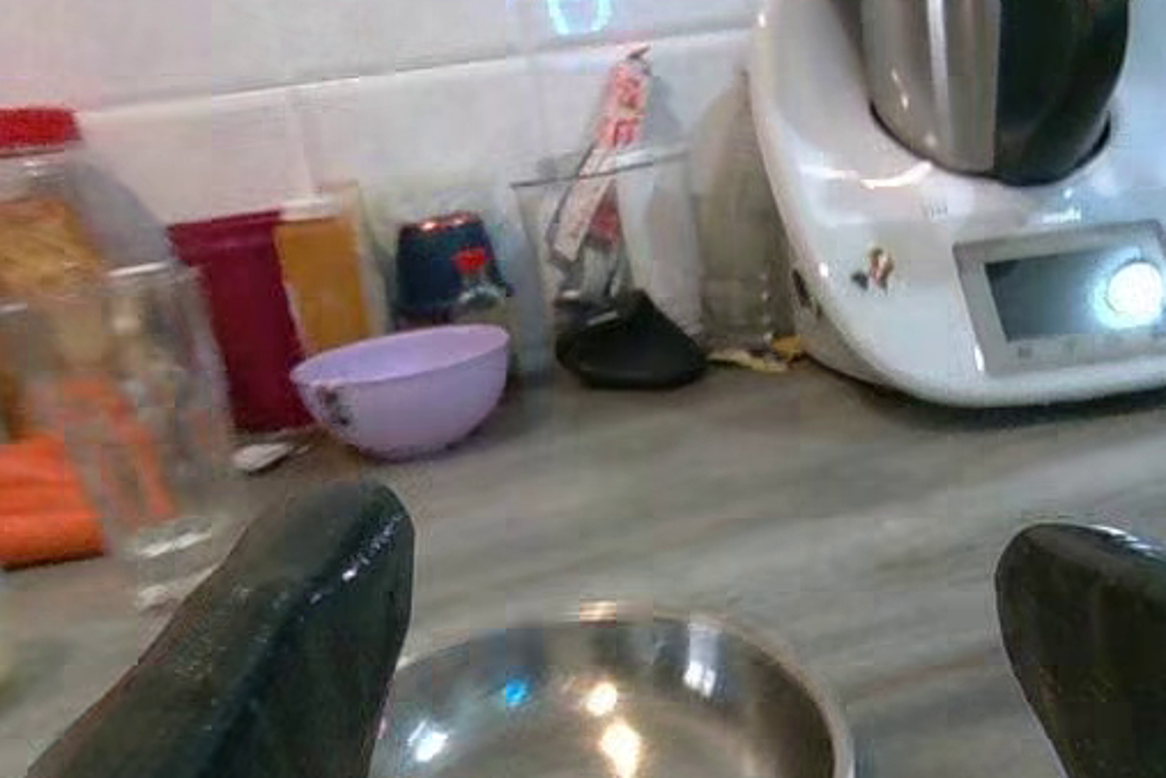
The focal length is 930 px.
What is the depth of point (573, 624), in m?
0.302
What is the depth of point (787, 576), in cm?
38.5
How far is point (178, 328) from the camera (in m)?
0.412
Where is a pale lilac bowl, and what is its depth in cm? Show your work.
Location: (405, 394)
Endpoints: (315, 416), (508, 371)
Span in the image = √((508 - 315)² + (416 - 371)²) = 198 px
Physical span ≈ 12.5 cm
Depth = focal length · physical span / span in the image = 930 · 12.5 / 198 = 58.7 cm
